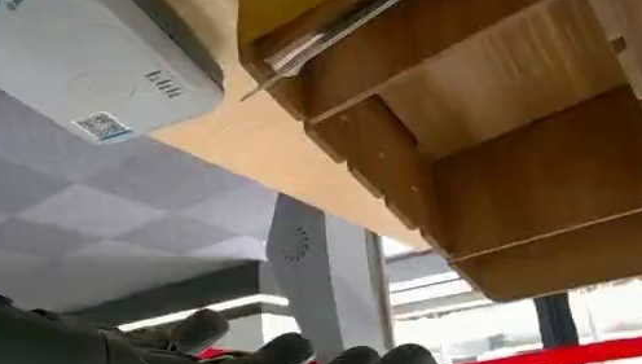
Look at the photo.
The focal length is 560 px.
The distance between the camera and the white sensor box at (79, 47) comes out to 23.6 centimeters.
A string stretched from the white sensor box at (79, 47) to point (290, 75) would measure 9.8 centimeters.
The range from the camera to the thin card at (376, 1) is 17.6 centimeters.
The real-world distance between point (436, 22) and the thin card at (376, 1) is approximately 2.2 centimeters.
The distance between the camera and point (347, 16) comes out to 18.1 centimeters.
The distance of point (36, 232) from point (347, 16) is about 284.2 centimeters.
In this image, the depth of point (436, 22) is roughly 18.4 centimeters.
